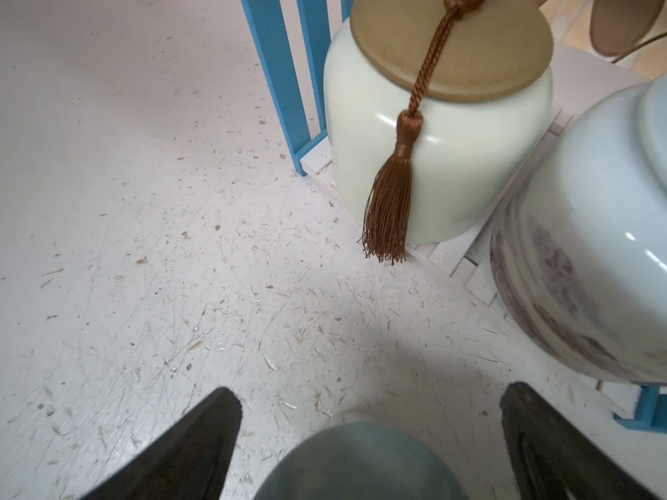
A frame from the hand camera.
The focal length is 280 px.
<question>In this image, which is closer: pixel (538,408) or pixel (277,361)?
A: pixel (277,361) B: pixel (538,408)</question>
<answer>B</answer>
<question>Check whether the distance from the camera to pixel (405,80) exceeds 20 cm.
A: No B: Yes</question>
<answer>A</answer>
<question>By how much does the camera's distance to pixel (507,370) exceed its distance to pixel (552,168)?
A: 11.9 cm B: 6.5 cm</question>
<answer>B</answer>
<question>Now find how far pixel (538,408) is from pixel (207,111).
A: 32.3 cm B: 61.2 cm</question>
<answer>A</answer>
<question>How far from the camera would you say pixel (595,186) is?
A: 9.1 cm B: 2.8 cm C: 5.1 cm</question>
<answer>A</answer>
